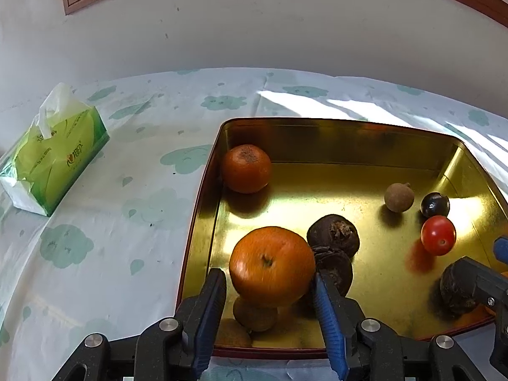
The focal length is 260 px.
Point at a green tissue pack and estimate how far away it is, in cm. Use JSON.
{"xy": [53, 163], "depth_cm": 19.4}
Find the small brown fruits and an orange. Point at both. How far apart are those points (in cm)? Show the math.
Small brown fruits: pixel (255, 315), depth ≈ 13.0 cm
Orange: pixel (272, 266), depth ≈ 10.3 cm
Offset across the image ≈ 3.4 cm
Depth offset = 13.0 - 10.3 = 2.7 cm
Distance = √(offset across the image² + depth offset²) = √(3.4² + 2.7²) = 4.3 cm
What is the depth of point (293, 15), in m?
0.433
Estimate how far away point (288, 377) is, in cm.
12.5
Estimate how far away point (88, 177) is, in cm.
23.5
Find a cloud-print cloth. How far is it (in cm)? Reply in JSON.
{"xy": [69, 243], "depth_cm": 18.0}
